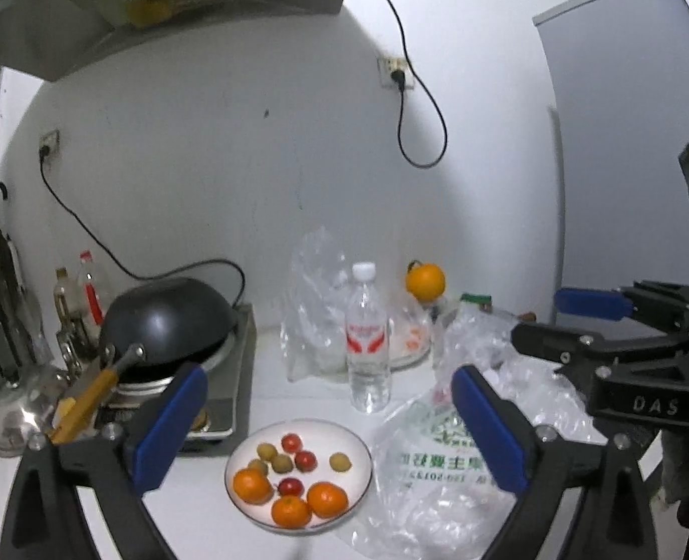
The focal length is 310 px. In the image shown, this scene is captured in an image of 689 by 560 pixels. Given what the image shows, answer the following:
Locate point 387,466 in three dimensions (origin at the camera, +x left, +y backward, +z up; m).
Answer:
(-0.051, -0.302, -0.211)

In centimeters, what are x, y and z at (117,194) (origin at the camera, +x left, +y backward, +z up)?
(57.2, -60.2, 22.2)

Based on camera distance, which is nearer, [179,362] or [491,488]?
[491,488]

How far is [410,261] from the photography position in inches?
30.91

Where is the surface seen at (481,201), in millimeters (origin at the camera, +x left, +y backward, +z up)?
(-383, -778, 219)

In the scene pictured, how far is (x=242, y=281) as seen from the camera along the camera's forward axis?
2.367 ft

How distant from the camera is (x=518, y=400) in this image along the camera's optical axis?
15.16 inches

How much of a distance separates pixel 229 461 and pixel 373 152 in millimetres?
691

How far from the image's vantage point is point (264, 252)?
71.6 centimetres

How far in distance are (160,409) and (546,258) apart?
1.090 m

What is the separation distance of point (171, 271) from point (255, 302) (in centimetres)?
23.4

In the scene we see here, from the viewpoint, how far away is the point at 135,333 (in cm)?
41.9

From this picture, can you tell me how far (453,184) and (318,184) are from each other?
1.171 ft

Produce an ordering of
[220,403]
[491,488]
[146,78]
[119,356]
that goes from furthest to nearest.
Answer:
1. [146,78]
2. [119,356]
3. [220,403]
4. [491,488]

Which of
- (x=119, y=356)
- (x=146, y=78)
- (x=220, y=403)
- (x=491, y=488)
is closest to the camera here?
(x=491, y=488)

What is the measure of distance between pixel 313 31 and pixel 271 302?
2.339ft

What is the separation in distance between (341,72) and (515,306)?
2.804 feet

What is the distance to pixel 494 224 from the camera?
2.635 ft

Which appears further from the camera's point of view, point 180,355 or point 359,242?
point 359,242

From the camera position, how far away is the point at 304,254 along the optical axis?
22.02 inches

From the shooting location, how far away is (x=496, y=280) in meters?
0.850

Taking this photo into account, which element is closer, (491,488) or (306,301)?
(491,488)

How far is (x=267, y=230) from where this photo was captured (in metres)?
0.704
